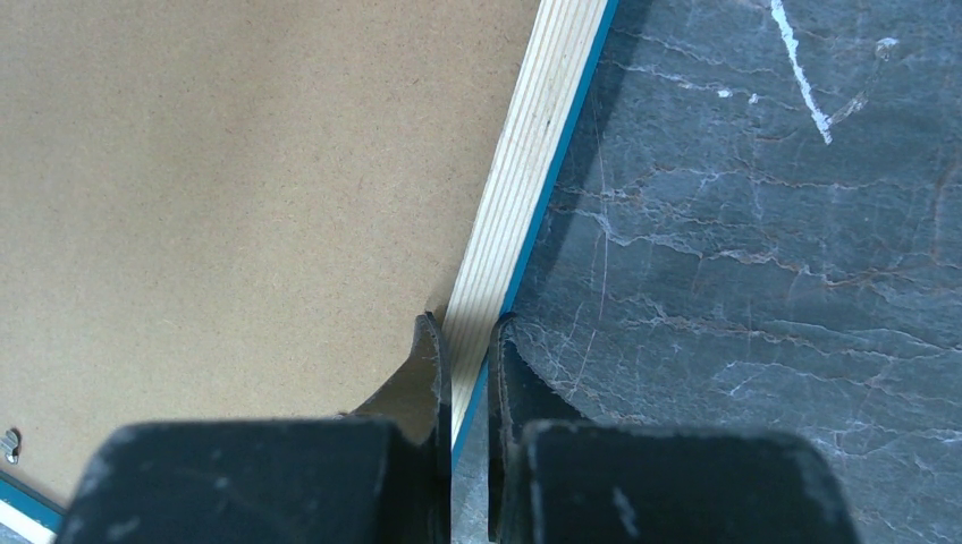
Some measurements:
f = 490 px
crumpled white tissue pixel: crumpled white tissue not found
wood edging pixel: (522, 193)
